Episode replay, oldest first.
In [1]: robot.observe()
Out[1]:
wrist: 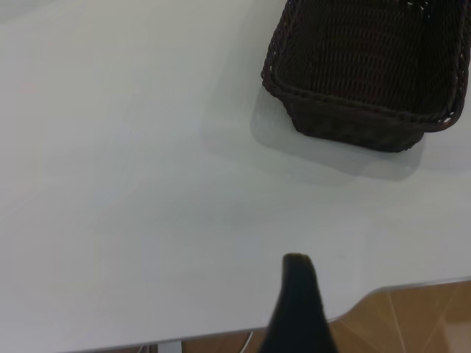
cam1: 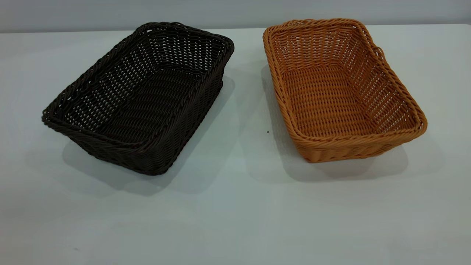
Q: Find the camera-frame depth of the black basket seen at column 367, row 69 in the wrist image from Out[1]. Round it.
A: 0.59 m
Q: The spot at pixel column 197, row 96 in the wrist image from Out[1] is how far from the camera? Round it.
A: 0.58 m
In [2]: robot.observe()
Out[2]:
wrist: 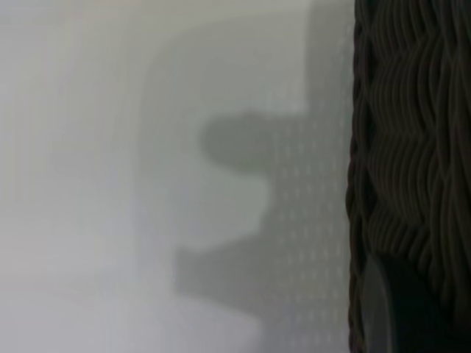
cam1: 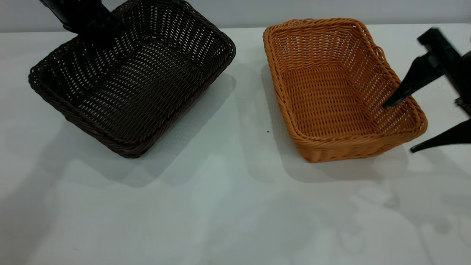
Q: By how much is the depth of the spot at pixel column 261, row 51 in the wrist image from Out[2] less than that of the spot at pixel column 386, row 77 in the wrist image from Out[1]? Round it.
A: 0.33 m
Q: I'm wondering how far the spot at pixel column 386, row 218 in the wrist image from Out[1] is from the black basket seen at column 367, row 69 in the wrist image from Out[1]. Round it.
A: 0.20 m
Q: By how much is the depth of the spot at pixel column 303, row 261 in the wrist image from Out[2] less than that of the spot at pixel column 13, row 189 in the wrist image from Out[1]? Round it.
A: 0.28 m
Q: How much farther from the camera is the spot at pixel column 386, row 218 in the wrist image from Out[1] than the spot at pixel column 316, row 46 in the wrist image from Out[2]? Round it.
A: 0.26 m
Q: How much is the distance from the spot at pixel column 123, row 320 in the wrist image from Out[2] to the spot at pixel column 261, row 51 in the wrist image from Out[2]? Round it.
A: 0.17 m
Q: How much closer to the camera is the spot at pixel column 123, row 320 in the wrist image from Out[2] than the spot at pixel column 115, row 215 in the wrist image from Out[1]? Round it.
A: 0.25 m
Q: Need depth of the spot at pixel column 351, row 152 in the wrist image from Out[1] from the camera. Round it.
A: 0.54 m
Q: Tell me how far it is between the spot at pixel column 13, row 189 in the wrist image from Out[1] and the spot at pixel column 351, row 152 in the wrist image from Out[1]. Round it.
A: 0.40 m
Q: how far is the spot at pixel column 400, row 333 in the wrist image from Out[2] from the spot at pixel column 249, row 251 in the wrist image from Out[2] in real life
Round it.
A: 0.17 m
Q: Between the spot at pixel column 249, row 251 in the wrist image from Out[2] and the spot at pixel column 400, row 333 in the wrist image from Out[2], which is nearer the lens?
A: the spot at pixel column 400, row 333 in the wrist image from Out[2]
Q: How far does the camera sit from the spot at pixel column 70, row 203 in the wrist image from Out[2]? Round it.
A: 0.26 m
